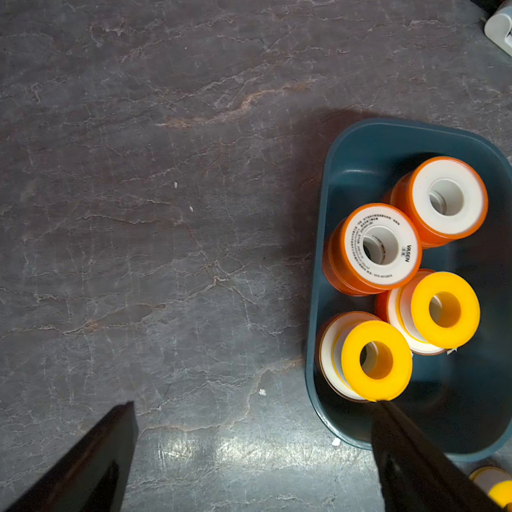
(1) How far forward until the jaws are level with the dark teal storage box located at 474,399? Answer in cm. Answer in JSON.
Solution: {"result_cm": 10.3}
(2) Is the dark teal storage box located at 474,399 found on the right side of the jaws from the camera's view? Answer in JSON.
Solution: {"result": true}
